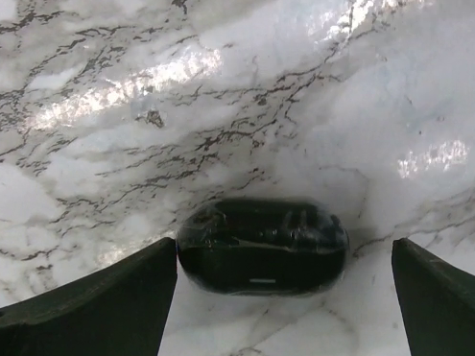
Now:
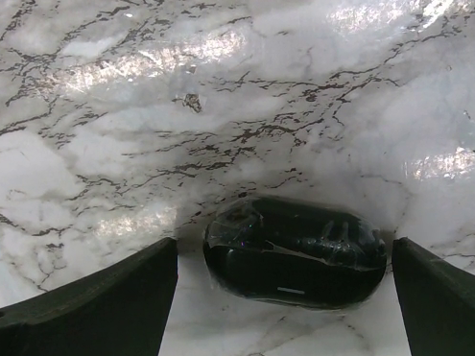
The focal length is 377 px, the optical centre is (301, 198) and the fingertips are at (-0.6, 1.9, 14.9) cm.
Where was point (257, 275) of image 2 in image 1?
[232, 270]
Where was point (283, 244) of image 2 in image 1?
[247, 238]
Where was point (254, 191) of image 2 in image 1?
[222, 194]
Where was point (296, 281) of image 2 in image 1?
[266, 271]
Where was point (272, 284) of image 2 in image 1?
[244, 277]
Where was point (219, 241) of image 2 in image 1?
[188, 243]
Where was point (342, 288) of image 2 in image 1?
[308, 272]
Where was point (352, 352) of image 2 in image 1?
[337, 336]
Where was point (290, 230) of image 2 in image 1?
[252, 225]
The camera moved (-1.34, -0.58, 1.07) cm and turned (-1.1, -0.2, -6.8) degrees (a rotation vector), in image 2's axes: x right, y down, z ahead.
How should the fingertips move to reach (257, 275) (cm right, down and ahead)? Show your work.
Same point in image 1: (232, 270)
Lens distortion: small
Corrected for the turn = (232, 270) rotated by (1.1, 0.2, 6.8) degrees = (226, 254)
Disparity in x = 226 − 257 = -31 px
Pixels from centre = 226 − 301 = -75 px
Depth = (focal length × move right − pixels from centre × move ahead) ÷ disparity = (377 × (-1.34) − (-75) × 1.07) ÷ (-31) = (-505.18 − (-80.25)) ÷ (-31) = -424.93 ÷ (-31) = 13.7 cm
Right of the camera = (x − centre x) × depth ÷ focal length = (257 − 301) × 13.7 ÷ 377 = -1.6 cm
Down from the camera = (y − centre y) × depth ÷ focal length = (275 − 198) × 13.7 ÷ 377 = 2.8 cm
From the fingertips = (right, down, depth) − fingertips = (-1.6, 2.8, 13.7) − (-0.6, 1.9, 14.9) = (-1.0, 0.9, -1.2) cm
Between the fingers? yes
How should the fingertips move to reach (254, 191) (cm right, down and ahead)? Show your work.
Same point in image 1: (222, 194)
Lens distortion: small
Corrected for the turn = (222, 194) rotated by (1.1, 0.2, 6.8) degrees = (225, 178)
Disparity in x = 225 − 254 = -29 px
Pixels from centre = 225 − 301 = -76 px
Depth = (focal length × move right − pixels from centre × move ahead) ÷ disparity = (377 × (-1.34) − (-76) × 1.07) ÷ (-29) = (-505.18 − (-81.32)) ÷ (-29) = -423.86 ÷ (-29) = 14.6 cm
Right of the camera = (x − centre x) × depth ÷ focal length = (254 − 301) × 14.6 ÷ 377 = -1.8 cm
Down from the camera = (y − centre y) × depth ÷ focal length = (191 − 198) × 14.6 ÷ 377 = -0.3 cm
From the fingertips = (right, down, depth) − fingertips = (-1.8, -0.3, 14.6) − (-0.6, 1.9, 14.9) = (-1.2, -2.2, -0.3) cm
Between the fingers? maybe
